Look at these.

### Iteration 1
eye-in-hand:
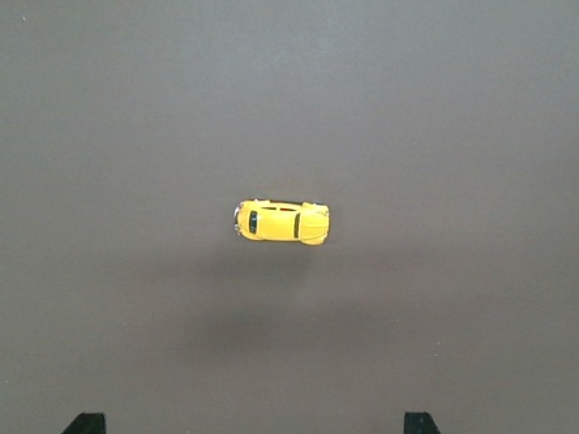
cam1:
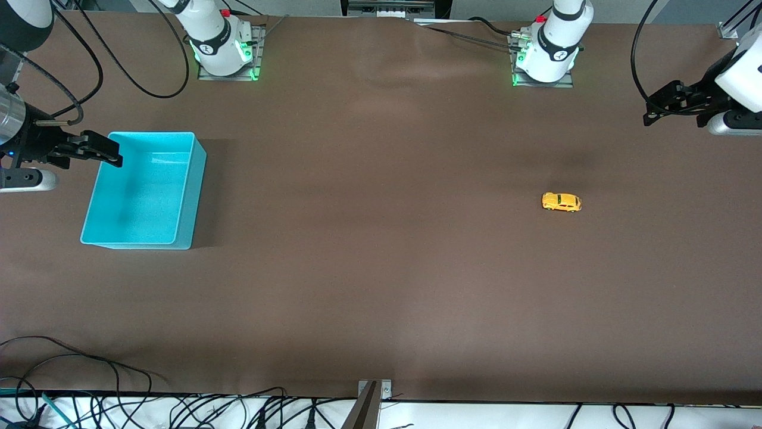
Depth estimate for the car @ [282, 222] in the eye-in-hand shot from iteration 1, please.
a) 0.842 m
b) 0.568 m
b) 0.568 m


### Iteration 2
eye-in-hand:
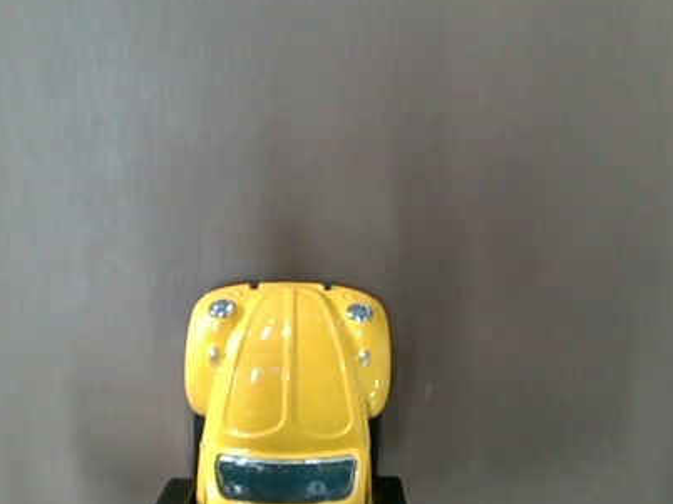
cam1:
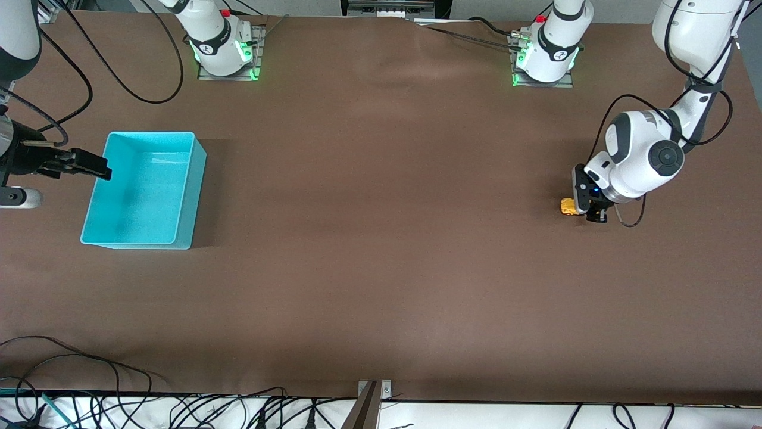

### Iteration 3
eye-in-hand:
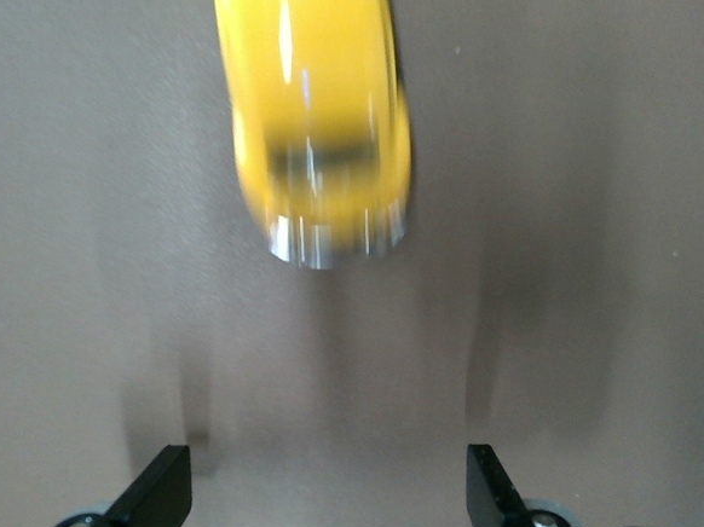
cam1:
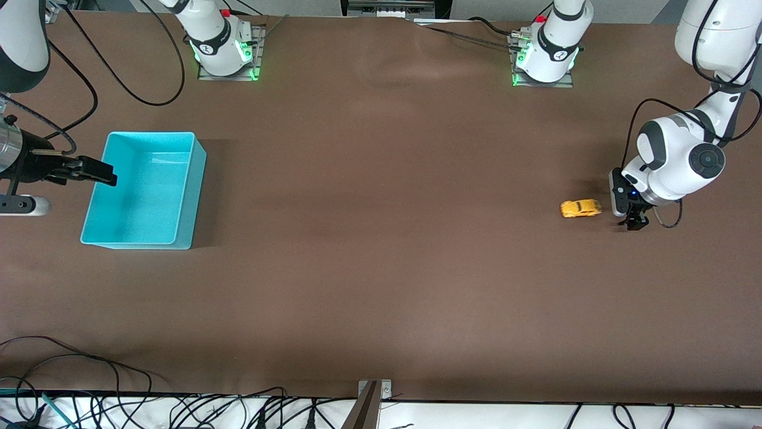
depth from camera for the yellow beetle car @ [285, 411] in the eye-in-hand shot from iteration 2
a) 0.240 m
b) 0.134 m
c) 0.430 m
b) 0.134 m

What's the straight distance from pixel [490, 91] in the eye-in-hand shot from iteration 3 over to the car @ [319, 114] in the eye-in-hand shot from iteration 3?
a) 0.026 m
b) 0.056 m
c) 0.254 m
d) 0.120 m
b) 0.056 m

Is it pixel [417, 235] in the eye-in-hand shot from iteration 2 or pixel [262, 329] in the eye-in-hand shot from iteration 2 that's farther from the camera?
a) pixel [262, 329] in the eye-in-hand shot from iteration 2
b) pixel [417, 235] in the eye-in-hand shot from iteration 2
b) pixel [417, 235] in the eye-in-hand shot from iteration 2

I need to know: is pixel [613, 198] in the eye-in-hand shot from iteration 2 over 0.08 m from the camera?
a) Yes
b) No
a) Yes

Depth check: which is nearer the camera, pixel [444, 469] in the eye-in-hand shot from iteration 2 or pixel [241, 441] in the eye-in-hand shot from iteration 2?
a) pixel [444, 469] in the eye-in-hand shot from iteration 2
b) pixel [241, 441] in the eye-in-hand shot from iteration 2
b) pixel [241, 441] in the eye-in-hand shot from iteration 2

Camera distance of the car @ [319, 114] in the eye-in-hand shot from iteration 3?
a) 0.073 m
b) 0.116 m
b) 0.116 m

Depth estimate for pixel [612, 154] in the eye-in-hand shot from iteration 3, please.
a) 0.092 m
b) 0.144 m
b) 0.144 m

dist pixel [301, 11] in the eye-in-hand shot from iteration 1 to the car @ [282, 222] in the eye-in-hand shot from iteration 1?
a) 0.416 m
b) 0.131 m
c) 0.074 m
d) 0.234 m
d) 0.234 m

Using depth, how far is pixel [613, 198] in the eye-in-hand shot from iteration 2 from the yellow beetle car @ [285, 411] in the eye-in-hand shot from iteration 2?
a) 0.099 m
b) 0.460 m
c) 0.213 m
a) 0.099 m

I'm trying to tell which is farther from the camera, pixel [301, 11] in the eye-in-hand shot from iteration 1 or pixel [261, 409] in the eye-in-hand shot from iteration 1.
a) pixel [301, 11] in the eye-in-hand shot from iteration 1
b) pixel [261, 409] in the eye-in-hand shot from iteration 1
b) pixel [261, 409] in the eye-in-hand shot from iteration 1

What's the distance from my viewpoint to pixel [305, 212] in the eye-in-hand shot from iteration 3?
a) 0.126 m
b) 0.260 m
a) 0.126 m

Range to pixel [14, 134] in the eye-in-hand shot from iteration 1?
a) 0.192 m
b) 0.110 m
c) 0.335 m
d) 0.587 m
d) 0.587 m

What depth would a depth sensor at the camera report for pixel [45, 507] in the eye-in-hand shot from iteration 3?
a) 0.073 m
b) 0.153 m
b) 0.153 m

